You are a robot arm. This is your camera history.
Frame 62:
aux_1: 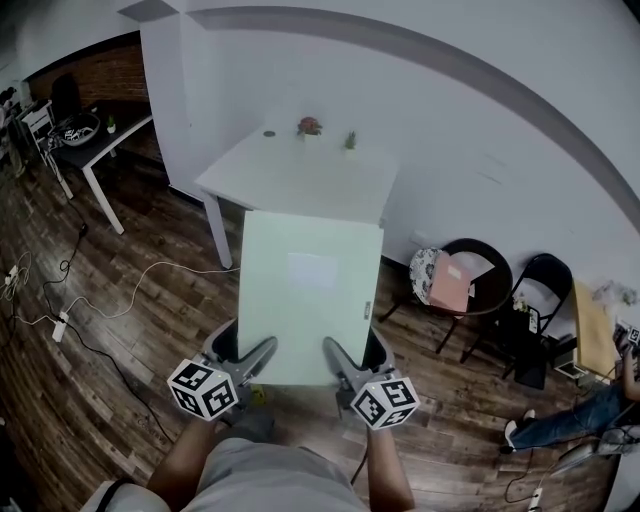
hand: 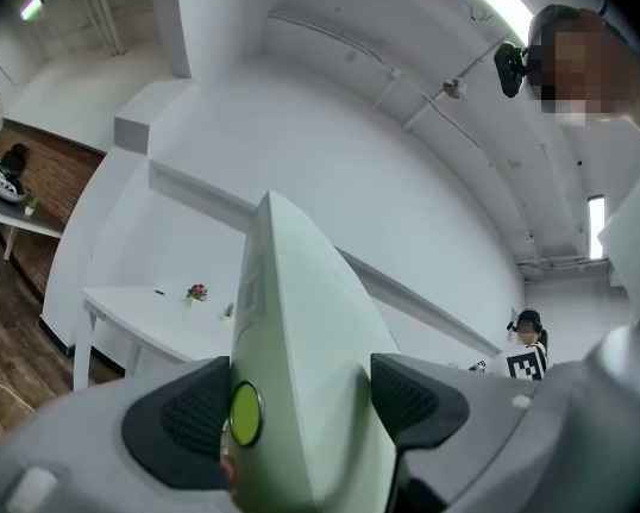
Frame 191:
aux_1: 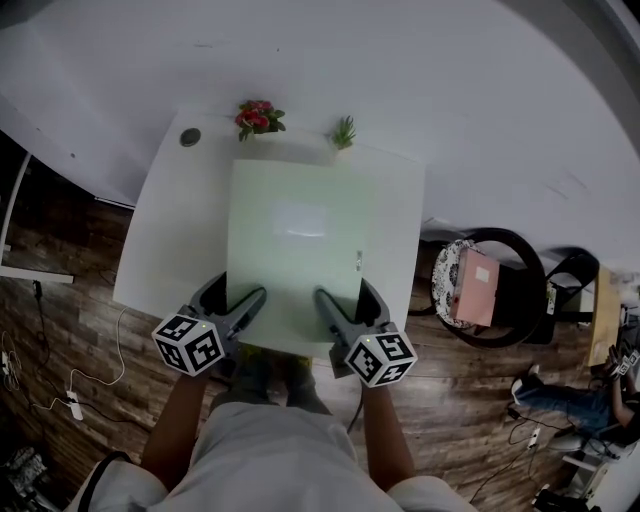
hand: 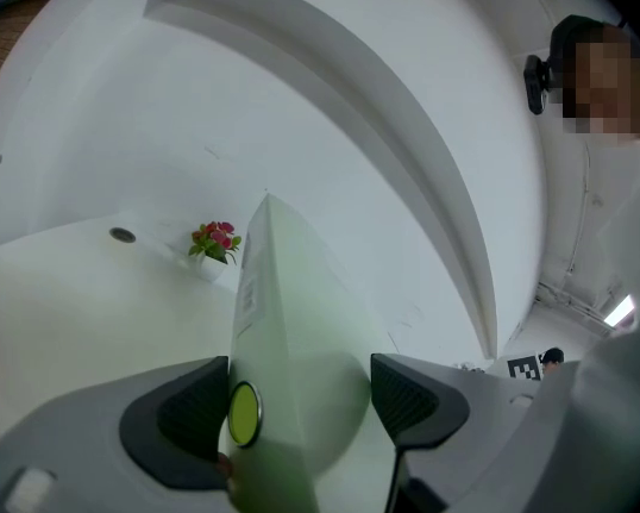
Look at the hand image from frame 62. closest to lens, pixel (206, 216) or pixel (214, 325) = pixel (214, 325)
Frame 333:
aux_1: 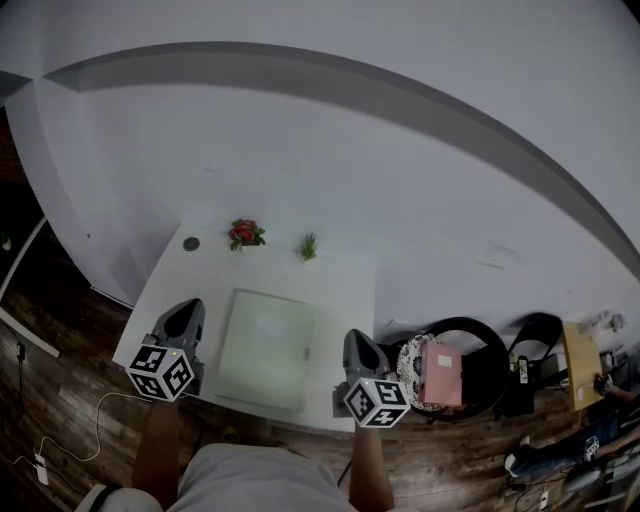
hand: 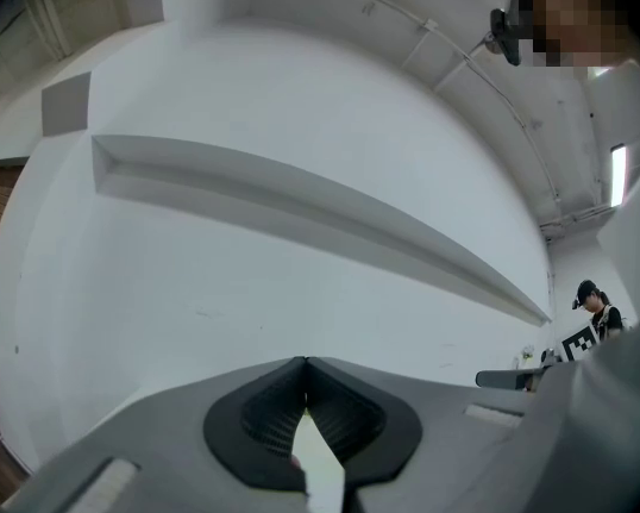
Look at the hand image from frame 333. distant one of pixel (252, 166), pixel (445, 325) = pixel (445, 325)
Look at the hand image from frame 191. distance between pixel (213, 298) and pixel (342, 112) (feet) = 2.3
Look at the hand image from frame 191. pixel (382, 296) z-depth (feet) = 2.5
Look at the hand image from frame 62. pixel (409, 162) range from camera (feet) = 5.5
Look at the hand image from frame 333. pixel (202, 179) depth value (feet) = 1.8
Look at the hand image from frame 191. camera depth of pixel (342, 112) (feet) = 1.6
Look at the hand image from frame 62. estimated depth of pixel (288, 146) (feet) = 4.0
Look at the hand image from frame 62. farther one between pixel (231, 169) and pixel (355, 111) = pixel (355, 111)
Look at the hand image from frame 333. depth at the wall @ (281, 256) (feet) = 1.9
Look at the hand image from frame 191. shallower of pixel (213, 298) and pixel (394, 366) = pixel (394, 366)
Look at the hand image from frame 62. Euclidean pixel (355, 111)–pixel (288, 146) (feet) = 3.1
